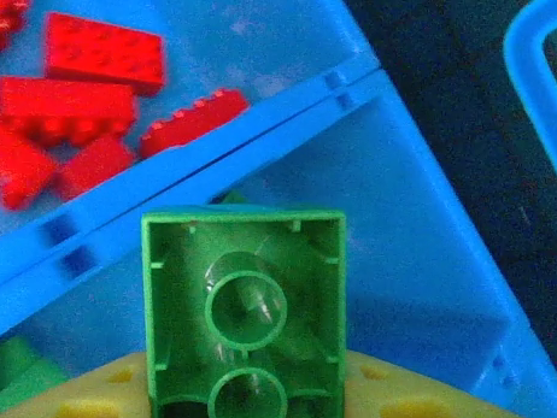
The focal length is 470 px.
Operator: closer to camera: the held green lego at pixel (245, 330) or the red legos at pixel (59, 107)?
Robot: The held green lego.
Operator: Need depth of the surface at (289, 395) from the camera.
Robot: 7.5 cm.
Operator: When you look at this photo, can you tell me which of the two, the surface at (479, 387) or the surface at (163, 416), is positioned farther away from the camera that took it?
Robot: The surface at (479, 387).
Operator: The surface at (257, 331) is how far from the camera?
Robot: 7.7 cm.
